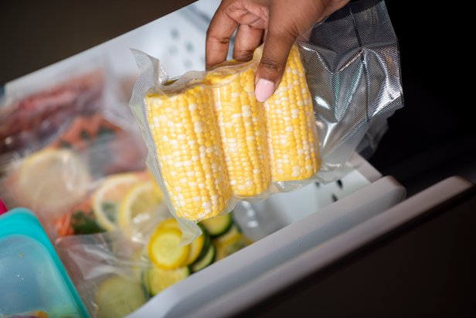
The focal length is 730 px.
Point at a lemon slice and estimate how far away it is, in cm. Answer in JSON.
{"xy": [52, 180], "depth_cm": 73.8}
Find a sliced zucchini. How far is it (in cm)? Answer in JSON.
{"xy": [164, 278], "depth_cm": 65.7}
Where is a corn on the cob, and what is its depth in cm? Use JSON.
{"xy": [190, 152], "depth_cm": 53.9}
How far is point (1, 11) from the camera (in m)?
0.481
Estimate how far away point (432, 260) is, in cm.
50.2
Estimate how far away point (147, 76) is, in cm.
54.7
